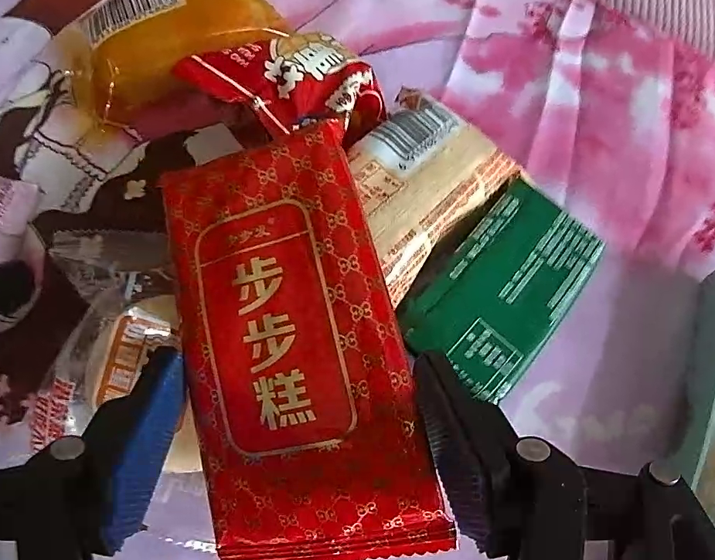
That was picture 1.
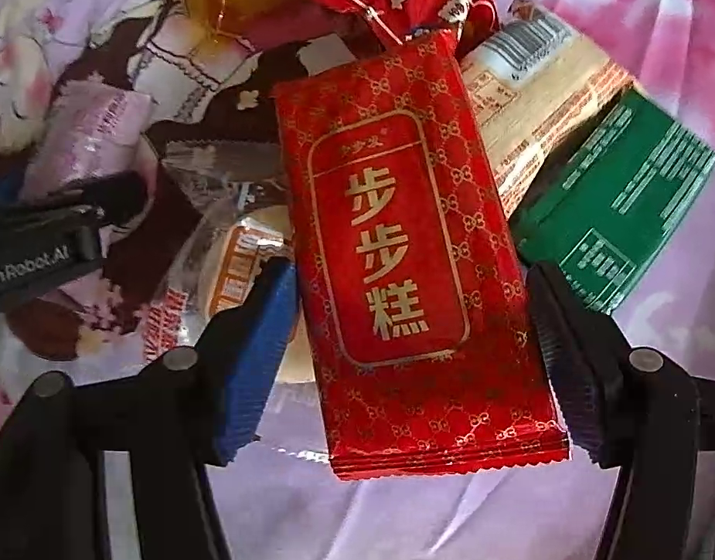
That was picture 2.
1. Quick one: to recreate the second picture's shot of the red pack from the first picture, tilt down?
yes
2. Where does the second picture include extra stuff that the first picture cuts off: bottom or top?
bottom
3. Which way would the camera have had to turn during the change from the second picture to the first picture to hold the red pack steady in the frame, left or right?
left
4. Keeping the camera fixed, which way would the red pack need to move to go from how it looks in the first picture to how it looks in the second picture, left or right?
right
